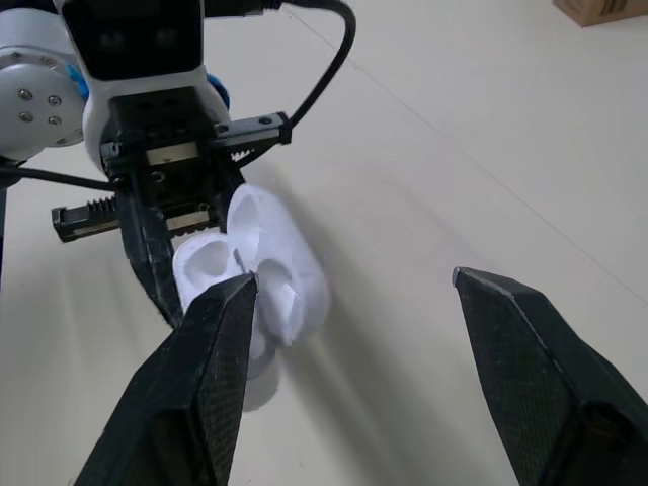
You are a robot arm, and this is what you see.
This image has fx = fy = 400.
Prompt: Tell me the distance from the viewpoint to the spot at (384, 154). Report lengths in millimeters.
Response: 367

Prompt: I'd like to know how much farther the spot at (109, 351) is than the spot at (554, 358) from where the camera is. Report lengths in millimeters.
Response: 213

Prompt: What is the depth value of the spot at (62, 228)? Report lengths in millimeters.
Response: 169

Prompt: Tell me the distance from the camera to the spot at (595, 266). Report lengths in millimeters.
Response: 268

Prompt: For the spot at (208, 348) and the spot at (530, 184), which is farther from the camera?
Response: spot at (530, 184)

